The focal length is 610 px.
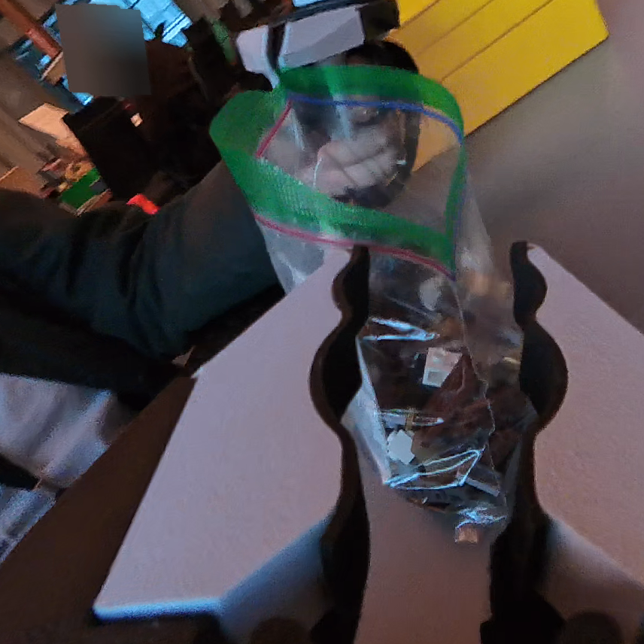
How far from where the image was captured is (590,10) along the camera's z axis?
41.3 cm

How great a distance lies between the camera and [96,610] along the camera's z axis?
0.228 ft

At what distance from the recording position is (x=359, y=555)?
24.0 cm

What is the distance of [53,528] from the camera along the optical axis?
0.260 feet

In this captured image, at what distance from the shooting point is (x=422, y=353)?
170 mm

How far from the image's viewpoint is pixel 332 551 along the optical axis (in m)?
0.073

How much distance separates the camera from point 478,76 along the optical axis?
449 mm

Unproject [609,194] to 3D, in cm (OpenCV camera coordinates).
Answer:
(15.0, -6.7, 29.1)

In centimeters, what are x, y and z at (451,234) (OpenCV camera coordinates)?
(3.6, -2.4, 16.0)

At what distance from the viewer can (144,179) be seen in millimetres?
2846

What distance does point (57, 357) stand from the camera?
1.608 ft
